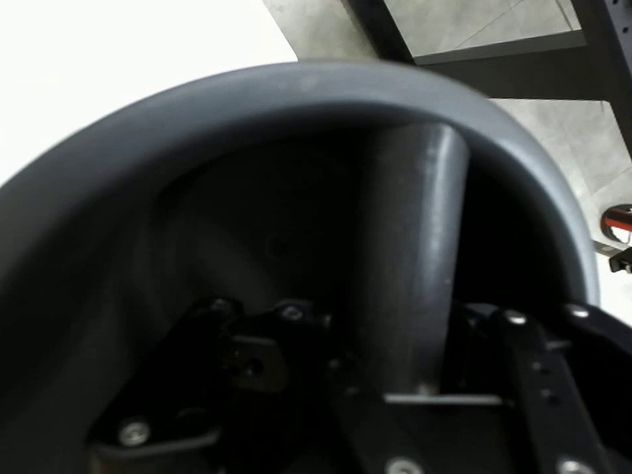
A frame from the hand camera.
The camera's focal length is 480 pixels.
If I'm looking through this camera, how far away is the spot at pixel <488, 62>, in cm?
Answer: Somewhere near 85.5 cm.
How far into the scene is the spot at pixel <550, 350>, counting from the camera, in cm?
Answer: Its depth is about 11.2 cm.
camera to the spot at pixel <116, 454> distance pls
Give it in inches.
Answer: That's 3.0 in.
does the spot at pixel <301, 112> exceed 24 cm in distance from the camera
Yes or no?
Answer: No.
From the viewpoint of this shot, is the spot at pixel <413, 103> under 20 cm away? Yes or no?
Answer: Yes.
